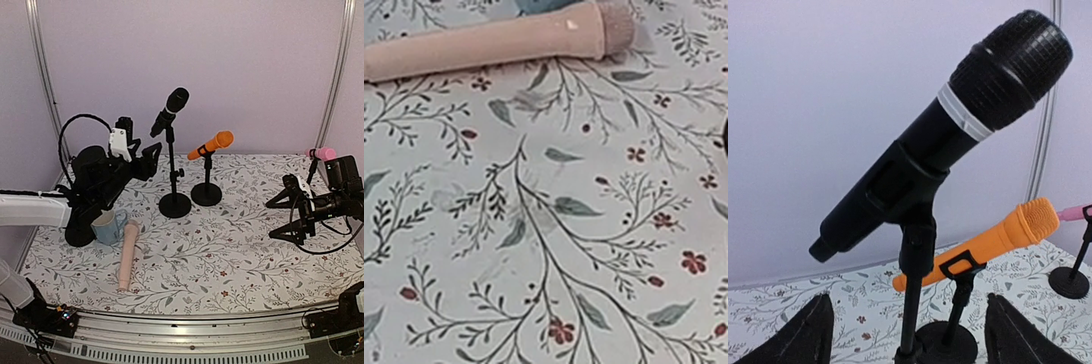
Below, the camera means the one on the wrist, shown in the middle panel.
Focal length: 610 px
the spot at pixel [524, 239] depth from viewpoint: 38 centimeters
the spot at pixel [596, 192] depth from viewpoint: 40 centimeters
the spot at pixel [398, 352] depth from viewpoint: 32 centimeters
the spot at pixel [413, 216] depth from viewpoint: 39 centimeters
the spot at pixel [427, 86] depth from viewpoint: 46 centimeters
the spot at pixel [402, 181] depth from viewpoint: 40 centimeters
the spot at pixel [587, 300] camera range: 35 centimeters
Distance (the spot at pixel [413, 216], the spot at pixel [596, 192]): 12 centimeters
